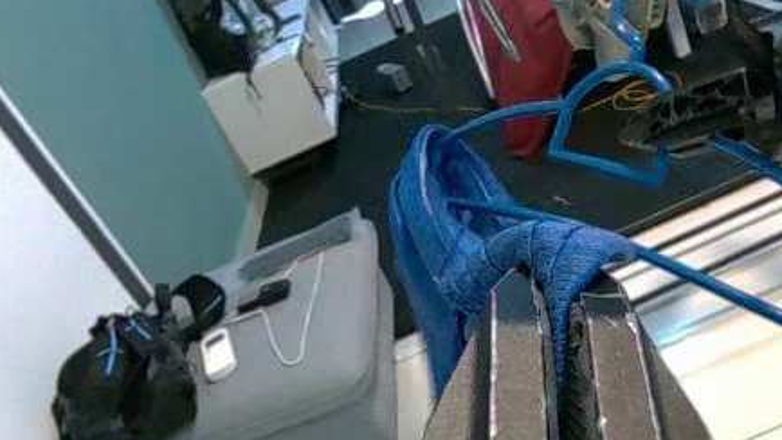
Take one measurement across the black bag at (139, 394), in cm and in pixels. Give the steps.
True span: about 22.1 cm
Opposite edges: (60, 373), (195, 409)
Apparent span = sqrt((195 - 60)^2 + (409 - 373)^2) = 140 px
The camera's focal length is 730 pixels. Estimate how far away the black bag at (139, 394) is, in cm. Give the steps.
Distance from the camera = focal length * true span / apparent span = 730 * 22.1 / 140 = 115.2 cm
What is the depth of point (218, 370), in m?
1.138
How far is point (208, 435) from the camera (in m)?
1.079
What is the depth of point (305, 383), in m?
1.079
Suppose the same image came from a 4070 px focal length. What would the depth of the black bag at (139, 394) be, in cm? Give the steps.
Distance from the camera = focal length * true span / apparent span = 4070 * 22.1 / 140 = 642.5 cm
